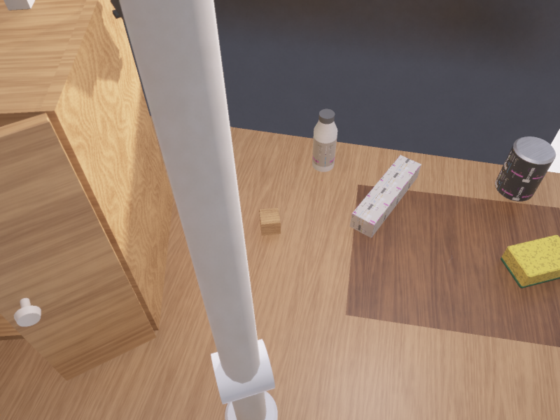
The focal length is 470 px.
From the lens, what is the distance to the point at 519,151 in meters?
0.857

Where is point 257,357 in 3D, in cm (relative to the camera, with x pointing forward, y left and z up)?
(48.5, 2.3, -15.2)

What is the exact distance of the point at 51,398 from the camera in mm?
692

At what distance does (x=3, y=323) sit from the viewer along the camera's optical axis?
756 mm

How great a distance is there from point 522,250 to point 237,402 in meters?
0.550

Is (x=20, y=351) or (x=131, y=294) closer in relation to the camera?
(x=131, y=294)

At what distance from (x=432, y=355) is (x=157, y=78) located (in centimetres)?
64.8

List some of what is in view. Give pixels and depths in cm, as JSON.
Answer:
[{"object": "can", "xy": [524, 168], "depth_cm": 85.9}, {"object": "box", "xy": [384, 196], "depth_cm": 88.5}, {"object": "bottle", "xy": [325, 141], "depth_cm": 92.1}, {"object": "sponge", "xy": [533, 261], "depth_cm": 78.8}]

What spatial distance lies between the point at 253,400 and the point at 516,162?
25.37 inches

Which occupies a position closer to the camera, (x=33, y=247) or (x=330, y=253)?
(x=33, y=247)

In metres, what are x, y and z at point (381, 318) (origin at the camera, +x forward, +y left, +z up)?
(0.766, -0.165, -0.178)

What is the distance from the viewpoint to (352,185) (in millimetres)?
958

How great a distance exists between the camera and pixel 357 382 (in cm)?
70.1

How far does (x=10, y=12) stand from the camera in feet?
1.774

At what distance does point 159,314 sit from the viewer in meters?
0.774

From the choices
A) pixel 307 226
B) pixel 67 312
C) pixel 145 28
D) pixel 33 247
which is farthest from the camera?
pixel 307 226

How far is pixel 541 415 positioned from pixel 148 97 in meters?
0.703

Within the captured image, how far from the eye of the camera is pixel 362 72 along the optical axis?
1.186 m
